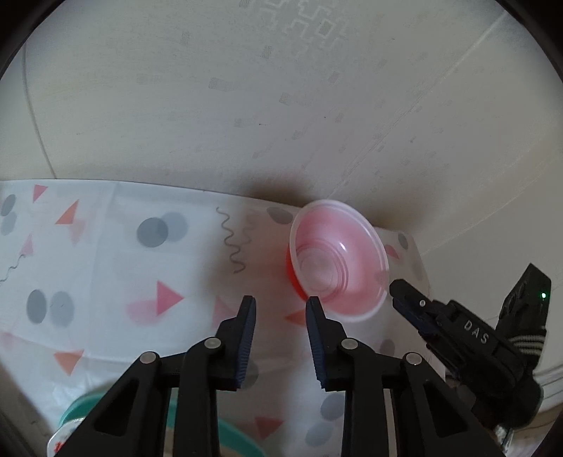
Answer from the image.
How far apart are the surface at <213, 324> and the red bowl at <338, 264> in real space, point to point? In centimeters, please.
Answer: roughly 15.3 centimeters
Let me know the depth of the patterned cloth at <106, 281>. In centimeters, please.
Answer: roughly 13.7 centimeters
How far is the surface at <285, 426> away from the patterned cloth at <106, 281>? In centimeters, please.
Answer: roughly 20.1 centimeters
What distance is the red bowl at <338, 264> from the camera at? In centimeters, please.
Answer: roughly 24.5 centimeters
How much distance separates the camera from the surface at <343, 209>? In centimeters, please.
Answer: roughly 20.9 centimeters
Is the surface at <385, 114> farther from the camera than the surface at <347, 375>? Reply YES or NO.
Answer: YES
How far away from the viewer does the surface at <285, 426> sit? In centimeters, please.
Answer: roughly 14.3 centimeters
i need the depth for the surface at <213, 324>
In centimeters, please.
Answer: roughly 16.5 centimeters
